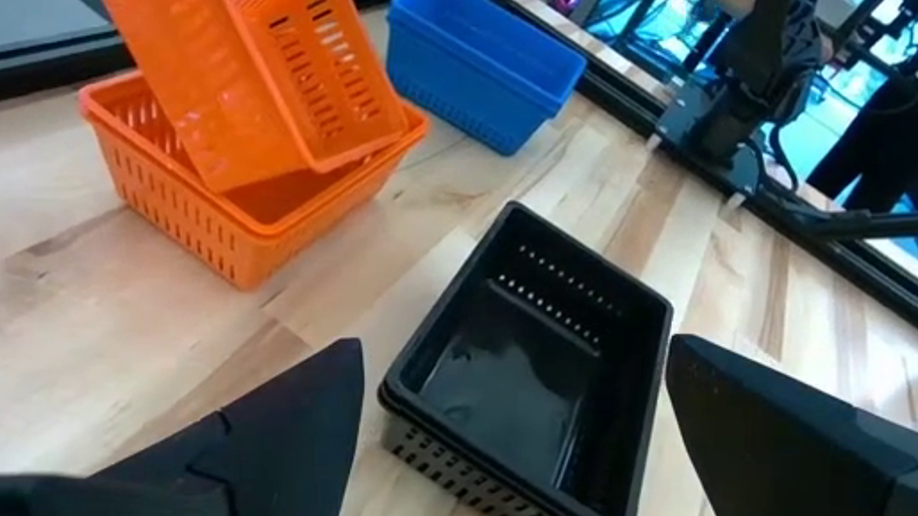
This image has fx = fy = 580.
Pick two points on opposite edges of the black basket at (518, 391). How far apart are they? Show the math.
Actual span: about 11.3 cm
Edges: (428, 312), (646, 453)
Span in pixels = sqrt((646 - 428)^2 + (453 - 312)^2) = 260 px
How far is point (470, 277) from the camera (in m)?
0.293
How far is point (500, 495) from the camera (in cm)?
24.1
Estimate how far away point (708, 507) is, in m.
0.330
